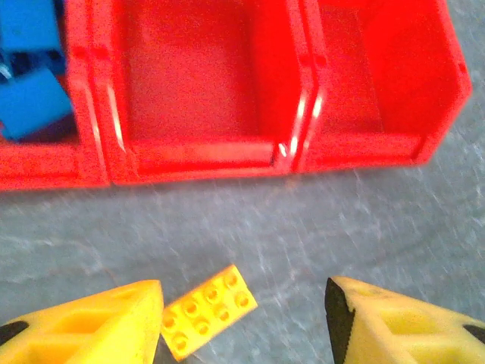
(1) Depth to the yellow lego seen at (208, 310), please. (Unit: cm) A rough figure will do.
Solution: 20 cm
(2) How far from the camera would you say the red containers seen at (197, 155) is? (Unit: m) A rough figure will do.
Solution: 0.19 m
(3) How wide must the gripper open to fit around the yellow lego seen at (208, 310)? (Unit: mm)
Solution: 33 mm
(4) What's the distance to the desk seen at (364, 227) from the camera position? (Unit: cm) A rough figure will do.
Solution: 25 cm
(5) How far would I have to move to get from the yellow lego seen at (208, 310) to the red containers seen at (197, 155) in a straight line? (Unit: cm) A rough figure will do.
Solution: 10 cm
